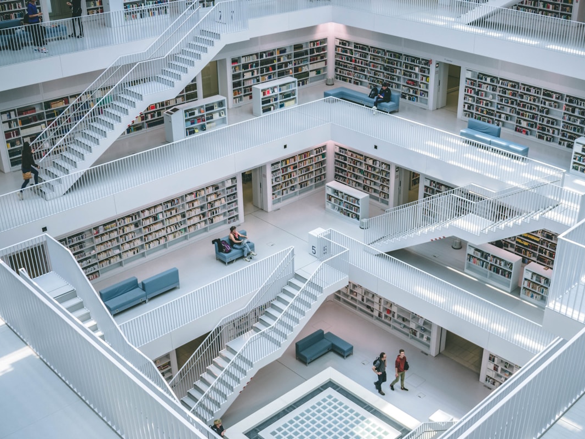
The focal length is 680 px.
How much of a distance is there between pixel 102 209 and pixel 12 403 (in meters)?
8.34

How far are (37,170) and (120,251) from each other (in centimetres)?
304

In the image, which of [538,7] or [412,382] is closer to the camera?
[412,382]

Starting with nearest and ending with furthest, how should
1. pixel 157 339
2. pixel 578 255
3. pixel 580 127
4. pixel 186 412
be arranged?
pixel 186 412 → pixel 578 255 → pixel 157 339 → pixel 580 127

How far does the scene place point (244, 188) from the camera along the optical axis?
22275mm

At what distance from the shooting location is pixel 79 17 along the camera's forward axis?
54.6 ft

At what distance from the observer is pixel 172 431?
261 inches

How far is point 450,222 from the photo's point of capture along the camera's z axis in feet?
51.6

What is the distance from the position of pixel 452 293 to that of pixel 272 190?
7.24 meters

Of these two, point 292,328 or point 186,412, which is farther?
point 292,328

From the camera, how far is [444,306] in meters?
15.3

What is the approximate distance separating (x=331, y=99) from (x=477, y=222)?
21.6ft

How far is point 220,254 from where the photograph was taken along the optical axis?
58.5 feet

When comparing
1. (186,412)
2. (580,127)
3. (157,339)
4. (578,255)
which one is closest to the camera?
(186,412)

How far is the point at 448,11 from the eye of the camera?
19.5 metres

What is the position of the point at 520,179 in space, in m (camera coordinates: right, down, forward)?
(5.39, -0.94, 15.77)

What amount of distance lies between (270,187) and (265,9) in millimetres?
5142

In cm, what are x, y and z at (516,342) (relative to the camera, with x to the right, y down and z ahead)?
(469, 258, 1397)

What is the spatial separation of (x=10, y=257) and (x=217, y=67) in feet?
32.0

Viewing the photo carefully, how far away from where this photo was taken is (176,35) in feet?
59.6

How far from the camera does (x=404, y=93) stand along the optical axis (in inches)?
871

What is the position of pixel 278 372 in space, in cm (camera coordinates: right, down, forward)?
(-35, 383, 1712)

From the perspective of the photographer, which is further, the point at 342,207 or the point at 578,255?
the point at 342,207
